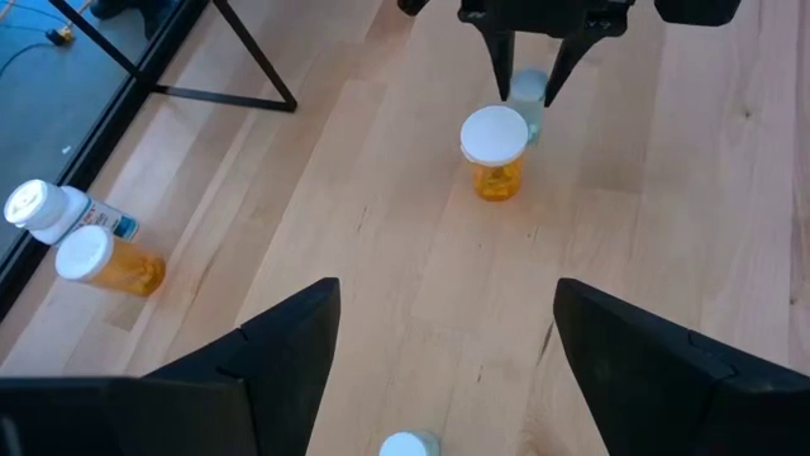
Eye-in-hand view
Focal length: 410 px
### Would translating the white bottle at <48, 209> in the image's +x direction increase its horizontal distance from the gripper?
no

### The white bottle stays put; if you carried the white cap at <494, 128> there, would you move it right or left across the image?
left

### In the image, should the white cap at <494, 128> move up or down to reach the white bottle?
down

